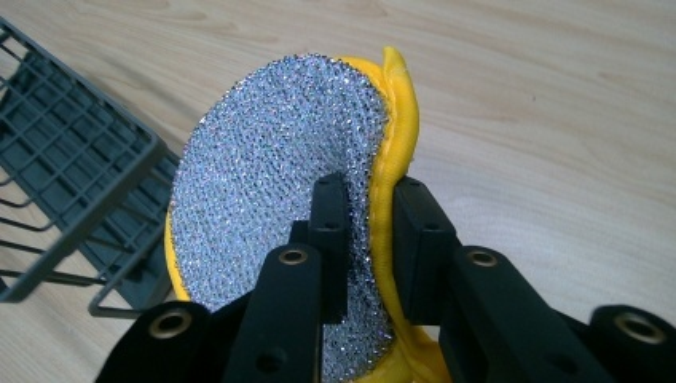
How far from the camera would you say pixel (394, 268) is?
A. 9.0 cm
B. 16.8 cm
A

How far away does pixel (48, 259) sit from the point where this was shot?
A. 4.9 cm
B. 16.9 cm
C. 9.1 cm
B

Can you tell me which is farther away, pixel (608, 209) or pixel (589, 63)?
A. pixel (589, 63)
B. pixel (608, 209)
A

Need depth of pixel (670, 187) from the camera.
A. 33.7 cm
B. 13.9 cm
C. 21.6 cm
C

